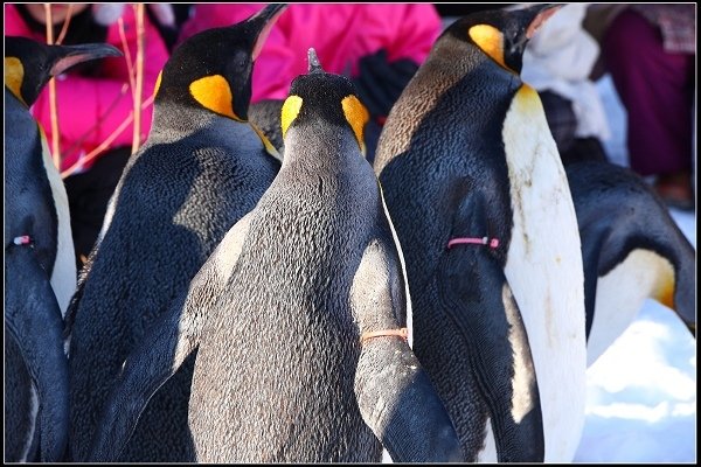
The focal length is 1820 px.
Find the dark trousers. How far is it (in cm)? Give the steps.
Location: (652, 95)
Endpoints: (629, 11), (672, 172)
Apparent size = sqrt((672 - 629)**2 + (172 - 11)**2) = 167 px
True size ~ 39.7 cm
Depth = focal length * true size / apparent size = 1820 * 39.7 / 167 = 432.7 cm
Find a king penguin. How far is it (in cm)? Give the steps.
Location: (36, 257)
Endpoints: (33, 460), (36, 43)
Apparent size = sqrt((36 - 33)**2 + (460 - 43)**2) = 417 px
True size ~ 52.8 cm
Depth = focal length * true size / apparent size = 1820 * 52.8 / 417 = 230.4 cm
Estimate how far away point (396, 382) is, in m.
1.858
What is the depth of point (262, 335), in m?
1.923
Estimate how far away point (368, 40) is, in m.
3.622
